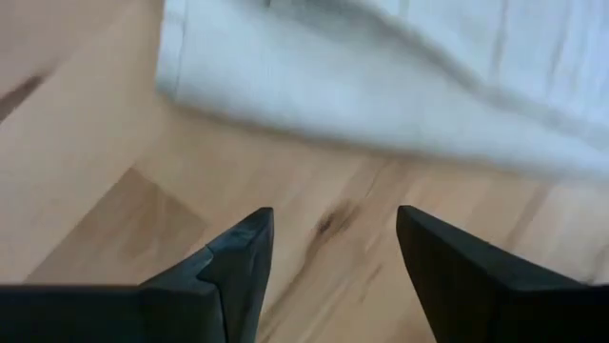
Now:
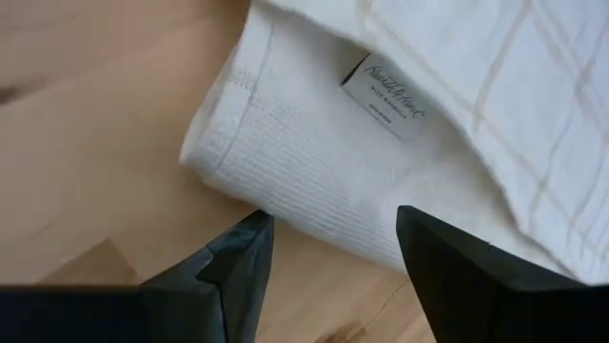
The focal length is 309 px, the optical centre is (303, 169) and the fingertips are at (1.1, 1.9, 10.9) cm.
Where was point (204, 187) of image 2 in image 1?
[178, 105]
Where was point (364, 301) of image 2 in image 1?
[353, 182]
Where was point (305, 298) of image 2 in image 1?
[299, 186]
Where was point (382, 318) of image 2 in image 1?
[373, 196]
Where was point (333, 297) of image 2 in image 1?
[323, 182]
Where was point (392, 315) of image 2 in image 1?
[383, 192]
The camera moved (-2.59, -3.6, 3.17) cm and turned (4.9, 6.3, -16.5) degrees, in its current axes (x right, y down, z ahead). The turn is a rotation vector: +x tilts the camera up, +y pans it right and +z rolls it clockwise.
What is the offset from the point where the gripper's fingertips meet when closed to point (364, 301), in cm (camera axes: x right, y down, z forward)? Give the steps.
Same point in image 1: (353, 182)
Lens distortion: small
With the camera's turn undone = (353, 182) rotated by (-4.9, -6.3, 16.5) degrees = (310, 217)
Parallax in y = 217 - 301 = -84 px
Pixels from centre = 217 - 169 = 48 px
Depth = (focal length × move down - pixels from centre × move ahead) / parallax = (309 × (-3.6) - 48 × 3.17) / (-84) = (-1112.4 - 152.16) / (-84) = -1264.56 / (-84) = 15.1 cm
Right of the camera = (x - centre x) × depth / focal length = (364 - 303) × 15.1 / 309 = 3.0 cm
Down from the camera = (y - centre y) × depth / focal length = (301 - 169) × 15.1 / 309 = 6.5 cm
Offset = (right, down, depth) - fingertips = (3.0, 6.5, 15.1) - (1.1, 1.9, 10.9) = (1.9, 4.6, 4.2) cm
Is that point where the fingertips would close? no
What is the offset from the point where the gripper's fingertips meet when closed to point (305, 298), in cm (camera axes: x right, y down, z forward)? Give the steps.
Same point in image 1: (299, 186)
Lens distortion: small
With the camera's turn undone = (299, 186) rotated by (-4.9, -6.3, 16.5) degrees = (257, 206)
Parallax in y = 206 - 298 = -92 px
Pixels from centre = 206 - 169 = 37 px
Depth = (focal length × move down - pixels from centre × move ahead) / parallax = (309 × (-3.6) - 37 × 3.17) / (-92) = (-1112.4 - 117.29) / (-92) = -1229.69 / (-92) = 13.4 cm
Right of the camera = (x - centre x) × depth / focal length = (305 - 303) × 13.4 / 309 = 0.1 cm
Down from the camera = (y - centre y) × depth / focal length = (298 - 169) × 13.4 / 309 = 5.6 cm
Offset = (right, down, depth) - fingertips = (0.1, 5.6, 13.4) - (1.1, 1.9, 10.9) = (-1.0, 3.7, 2.5) cm
Is that point where the fingertips would close? no
